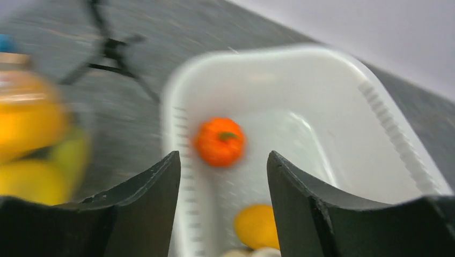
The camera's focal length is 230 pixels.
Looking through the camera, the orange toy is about 351 mm away.
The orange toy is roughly 80 mm across.
